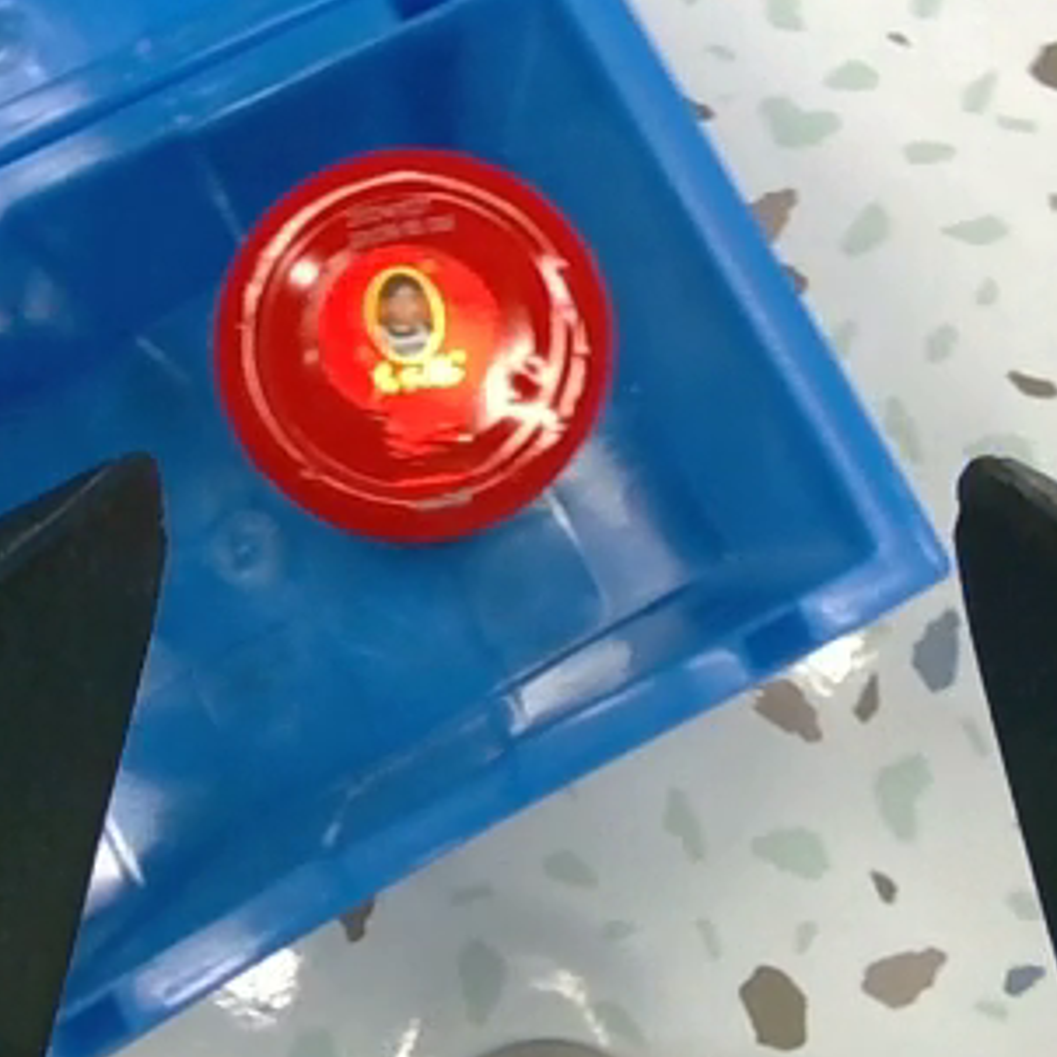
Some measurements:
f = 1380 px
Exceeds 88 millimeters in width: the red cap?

Nope

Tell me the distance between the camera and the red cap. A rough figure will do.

228 millimeters

